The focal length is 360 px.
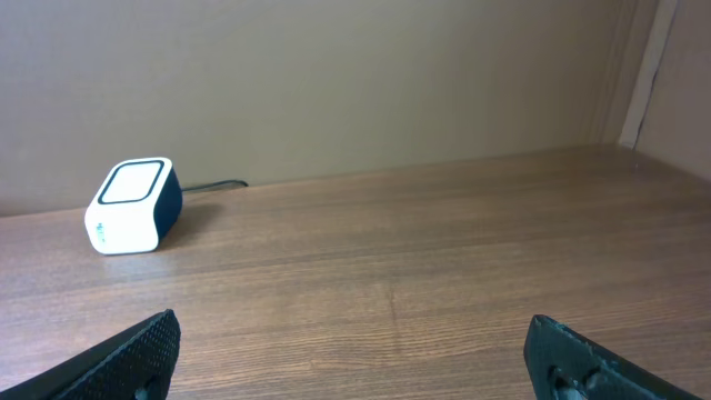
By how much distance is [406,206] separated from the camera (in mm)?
512

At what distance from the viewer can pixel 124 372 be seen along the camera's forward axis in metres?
0.073

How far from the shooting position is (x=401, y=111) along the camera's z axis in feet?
1.937

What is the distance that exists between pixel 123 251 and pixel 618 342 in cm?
54.0

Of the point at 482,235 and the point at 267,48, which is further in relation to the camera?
the point at 267,48

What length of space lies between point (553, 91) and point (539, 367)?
62.8cm

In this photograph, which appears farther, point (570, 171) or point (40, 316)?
point (570, 171)

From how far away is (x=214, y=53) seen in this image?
525mm

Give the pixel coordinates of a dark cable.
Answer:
[213,185]

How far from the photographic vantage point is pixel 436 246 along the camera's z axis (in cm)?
42.1

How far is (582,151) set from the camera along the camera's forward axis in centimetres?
62.8

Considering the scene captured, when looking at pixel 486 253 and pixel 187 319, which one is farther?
pixel 486 253

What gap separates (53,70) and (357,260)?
0.516 meters

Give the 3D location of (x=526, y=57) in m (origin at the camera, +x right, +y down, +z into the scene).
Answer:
(0.276, -0.225, 0.568)

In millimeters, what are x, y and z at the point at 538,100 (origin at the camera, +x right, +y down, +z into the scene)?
(313, -165, 603)

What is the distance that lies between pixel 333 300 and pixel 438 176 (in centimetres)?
31.5

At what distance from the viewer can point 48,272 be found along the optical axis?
0.443m

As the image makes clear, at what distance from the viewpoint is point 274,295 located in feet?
1.215
